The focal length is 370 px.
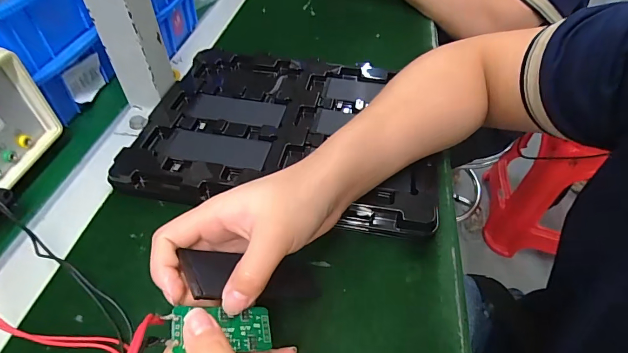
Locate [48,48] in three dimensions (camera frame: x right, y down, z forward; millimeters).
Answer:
(-249, -120, 346)

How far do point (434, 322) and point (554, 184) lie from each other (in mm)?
877

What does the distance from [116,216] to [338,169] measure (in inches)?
7.83

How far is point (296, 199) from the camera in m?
0.217

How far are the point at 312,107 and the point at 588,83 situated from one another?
22.7cm

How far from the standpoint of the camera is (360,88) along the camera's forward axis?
0.409 metres

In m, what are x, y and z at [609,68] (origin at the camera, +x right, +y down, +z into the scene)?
(0.188, -0.069, 0.235)

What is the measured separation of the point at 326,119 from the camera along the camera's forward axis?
0.387 meters

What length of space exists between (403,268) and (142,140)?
26.0cm

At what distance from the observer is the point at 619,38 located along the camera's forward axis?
0.765 ft

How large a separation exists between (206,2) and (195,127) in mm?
325

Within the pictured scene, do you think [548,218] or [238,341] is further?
[548,218]

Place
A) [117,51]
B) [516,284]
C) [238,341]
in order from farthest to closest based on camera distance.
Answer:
[516,284]
[117,51]
[238,341]

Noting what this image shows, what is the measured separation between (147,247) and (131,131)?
14.4cm

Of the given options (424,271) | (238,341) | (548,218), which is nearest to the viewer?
(238,341)

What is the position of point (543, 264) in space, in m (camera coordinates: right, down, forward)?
(0.655, 0.252, 1.057)

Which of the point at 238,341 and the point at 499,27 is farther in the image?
the point at 499,27

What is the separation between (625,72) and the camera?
0.221 m

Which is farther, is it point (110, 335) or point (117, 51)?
point (117, 51)

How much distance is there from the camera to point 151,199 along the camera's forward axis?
32.0 cm

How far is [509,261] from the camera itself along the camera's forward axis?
3.700 feet

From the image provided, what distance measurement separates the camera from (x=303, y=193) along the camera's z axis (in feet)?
0.720

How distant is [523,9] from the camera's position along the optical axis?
20.22 inches
